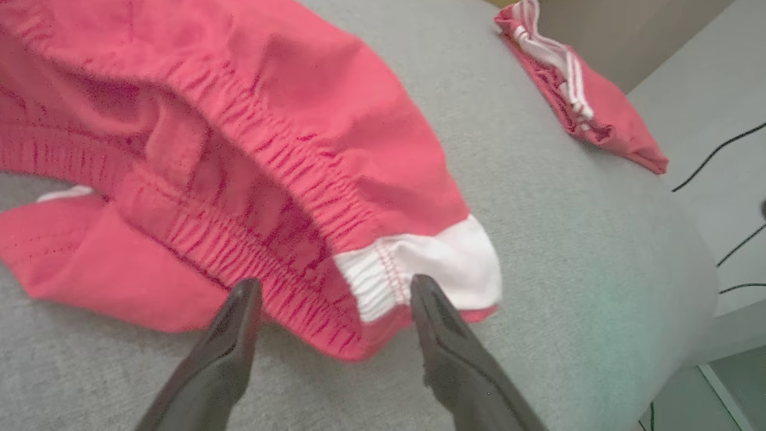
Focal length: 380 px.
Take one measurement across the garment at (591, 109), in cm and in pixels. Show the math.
Actual size ≈ 23.2 cm
Edge pixels: (501, 10), (645, 167)
Size in the image = sqrt((645 - 501)^2 + (167 - 10)^2) = 213 px
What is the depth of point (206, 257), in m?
0.12
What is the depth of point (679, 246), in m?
0.37
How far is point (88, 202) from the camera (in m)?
0.12
